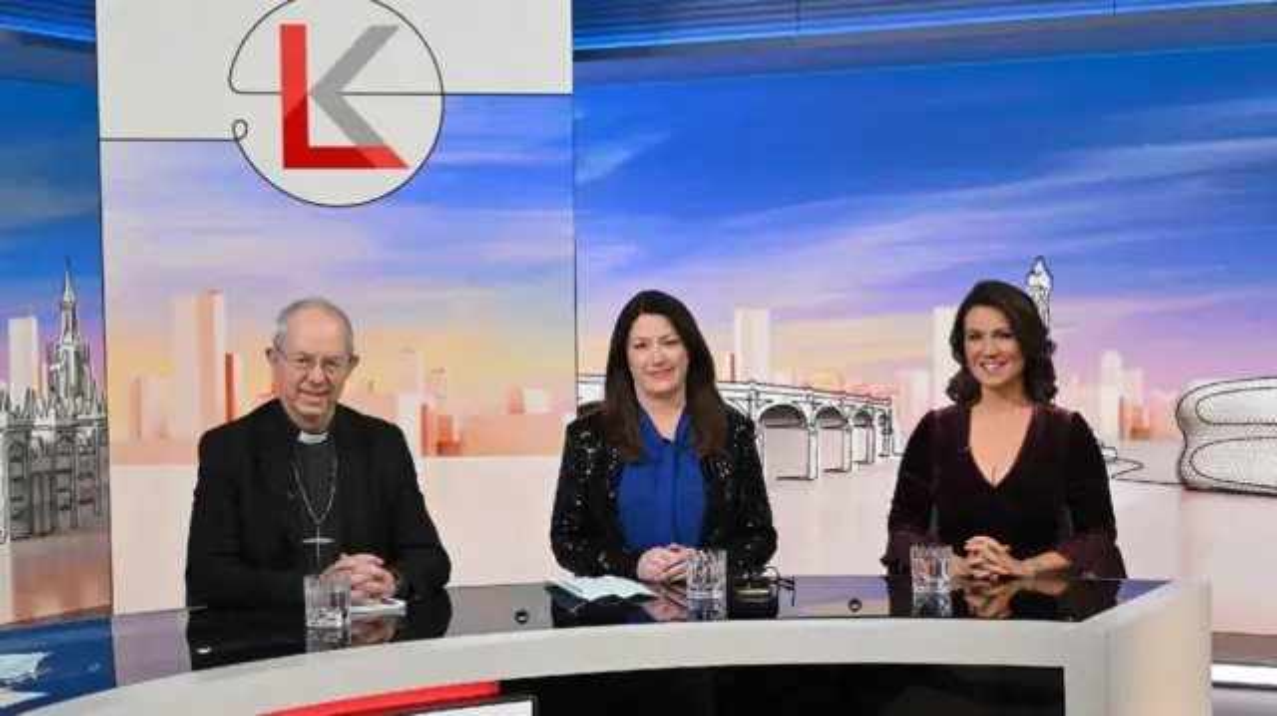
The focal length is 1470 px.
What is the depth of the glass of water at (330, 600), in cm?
235.5
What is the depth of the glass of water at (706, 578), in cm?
259.2
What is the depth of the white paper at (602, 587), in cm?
268.8
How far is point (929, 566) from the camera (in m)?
2.658
